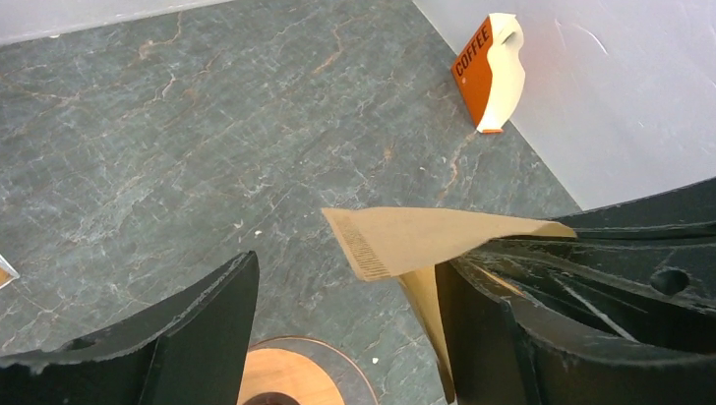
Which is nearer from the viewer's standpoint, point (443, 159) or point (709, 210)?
point (709, 210)

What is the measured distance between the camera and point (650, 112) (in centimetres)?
63.8

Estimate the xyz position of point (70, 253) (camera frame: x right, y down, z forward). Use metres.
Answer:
(-0.296, 0.052, 0.429)

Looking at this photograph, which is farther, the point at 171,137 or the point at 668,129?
the point at 668,129

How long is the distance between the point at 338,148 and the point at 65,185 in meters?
0.332

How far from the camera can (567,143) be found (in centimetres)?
75.2

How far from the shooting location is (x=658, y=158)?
65.5cm

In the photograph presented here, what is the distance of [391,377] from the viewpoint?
48.9cm

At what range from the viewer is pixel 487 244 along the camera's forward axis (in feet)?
0.554

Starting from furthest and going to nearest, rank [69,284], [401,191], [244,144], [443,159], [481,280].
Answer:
[443,159] > [401,191] > [244,144] > [69,284] > [481,280]

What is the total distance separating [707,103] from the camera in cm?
58.2

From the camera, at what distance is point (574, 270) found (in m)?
0.142

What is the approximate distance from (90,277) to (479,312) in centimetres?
44.6

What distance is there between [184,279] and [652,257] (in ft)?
1.428

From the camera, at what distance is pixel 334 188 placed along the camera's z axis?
574 millimetres

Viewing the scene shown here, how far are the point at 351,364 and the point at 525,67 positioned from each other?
0.591 m

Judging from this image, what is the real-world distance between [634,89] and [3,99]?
83.6 cm

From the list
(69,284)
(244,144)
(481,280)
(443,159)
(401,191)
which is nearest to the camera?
(481,280)

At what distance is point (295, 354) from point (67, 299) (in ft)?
0.832

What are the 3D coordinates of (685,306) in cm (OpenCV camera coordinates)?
(8.8, 2.8, 11.5)

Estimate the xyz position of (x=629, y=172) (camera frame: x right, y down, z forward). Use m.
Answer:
(0.443, -0.049, 0.694)

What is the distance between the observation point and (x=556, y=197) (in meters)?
0.718

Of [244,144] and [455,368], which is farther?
[244,144]
